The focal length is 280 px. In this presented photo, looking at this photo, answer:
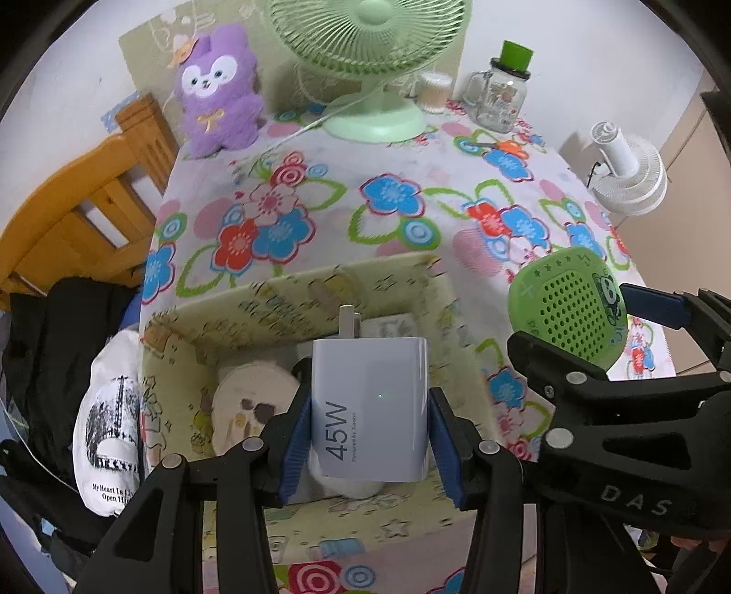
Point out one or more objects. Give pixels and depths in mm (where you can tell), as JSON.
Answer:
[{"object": "green desk fan", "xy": [370, 55]}, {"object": "wooden chair", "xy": [82, 197]}, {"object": "purple plush", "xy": [219, 101], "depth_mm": 267}, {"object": "speaker", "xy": [567, 311], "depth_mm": 116}, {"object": "open yellow patterned fabric box", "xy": [183, 366], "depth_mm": 168}]

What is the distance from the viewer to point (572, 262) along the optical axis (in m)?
0.122

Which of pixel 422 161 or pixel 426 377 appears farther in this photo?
pixel 422 161

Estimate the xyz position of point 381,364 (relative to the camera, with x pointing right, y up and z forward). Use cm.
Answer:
(0.5, -1.7, 10.4)

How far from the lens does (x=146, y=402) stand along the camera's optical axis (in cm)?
12.4

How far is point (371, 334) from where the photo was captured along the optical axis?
0.192 metres

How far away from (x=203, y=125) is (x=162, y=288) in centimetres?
25.4

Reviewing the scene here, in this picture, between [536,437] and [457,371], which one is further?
[536,437]

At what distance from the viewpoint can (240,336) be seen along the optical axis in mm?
191

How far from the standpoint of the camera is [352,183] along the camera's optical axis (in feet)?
1.045

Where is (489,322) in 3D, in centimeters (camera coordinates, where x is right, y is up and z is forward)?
(11.8, -0.3, 25.6)

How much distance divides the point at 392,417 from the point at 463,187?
32.9 cm

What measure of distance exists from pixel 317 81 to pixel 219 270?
39.3cm

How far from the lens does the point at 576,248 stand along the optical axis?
4.91 inches

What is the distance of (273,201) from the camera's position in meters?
0.305

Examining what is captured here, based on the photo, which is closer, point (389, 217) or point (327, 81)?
point (389, 217)

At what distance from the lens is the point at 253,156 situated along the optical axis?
34.2cm

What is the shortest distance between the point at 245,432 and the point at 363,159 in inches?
13.72
